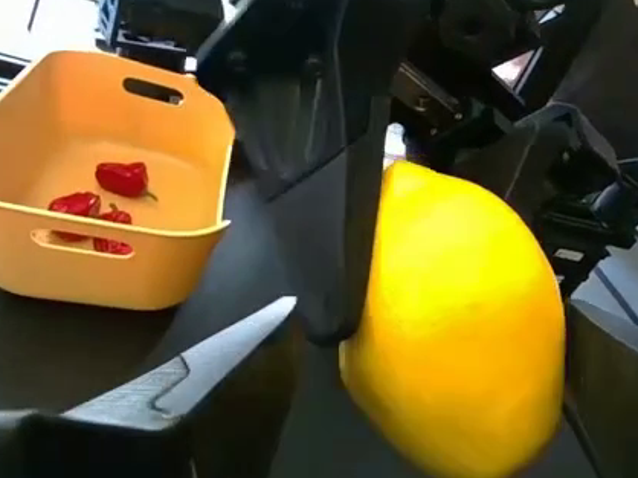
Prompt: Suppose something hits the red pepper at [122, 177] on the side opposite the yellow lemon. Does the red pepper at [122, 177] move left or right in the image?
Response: Right.

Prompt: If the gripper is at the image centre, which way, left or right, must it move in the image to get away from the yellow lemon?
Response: Left.

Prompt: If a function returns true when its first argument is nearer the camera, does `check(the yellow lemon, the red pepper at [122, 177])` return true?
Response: Yes.

